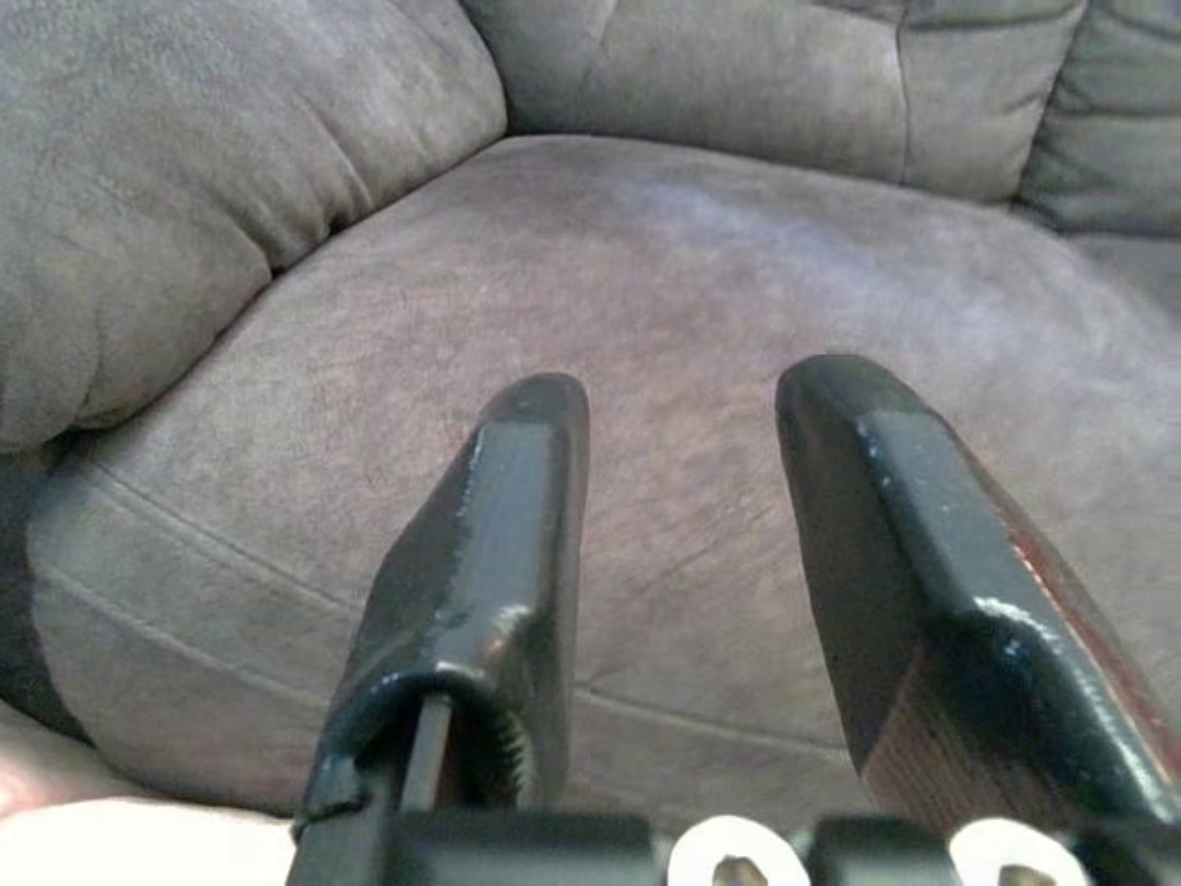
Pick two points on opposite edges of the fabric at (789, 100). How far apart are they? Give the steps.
Physical size ≈ 44.6 cm
Edges: (510, 100), (1045, 100)
Apparent size = 1045 − 510 = 535 px
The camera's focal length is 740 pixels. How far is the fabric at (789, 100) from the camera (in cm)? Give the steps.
Distance from the camera = focal length × physical size / apparent size = 740 × 44.6 / 535 = 61.7 cm
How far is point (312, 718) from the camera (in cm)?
27.0
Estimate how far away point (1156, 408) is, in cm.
32.7
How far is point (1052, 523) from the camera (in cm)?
27.3
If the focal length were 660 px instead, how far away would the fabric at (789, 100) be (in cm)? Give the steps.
Distance from the camera = focal length × physical size / apparent size = 660 × 44.6 / 535 = 55.0 cm
